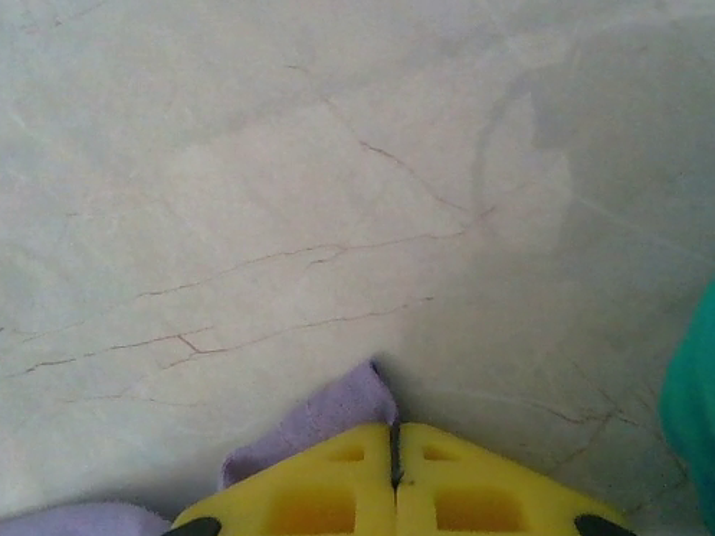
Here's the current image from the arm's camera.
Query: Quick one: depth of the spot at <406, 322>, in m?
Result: 0.090 meters
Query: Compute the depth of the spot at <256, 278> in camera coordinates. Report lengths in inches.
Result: 4.0 inches
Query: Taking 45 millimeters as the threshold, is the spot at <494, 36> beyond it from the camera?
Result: yes
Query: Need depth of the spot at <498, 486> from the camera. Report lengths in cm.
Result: 7.1 centimeters
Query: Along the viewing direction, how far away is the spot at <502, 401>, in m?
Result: 0.087 meters
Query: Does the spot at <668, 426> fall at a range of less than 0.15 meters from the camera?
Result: yes
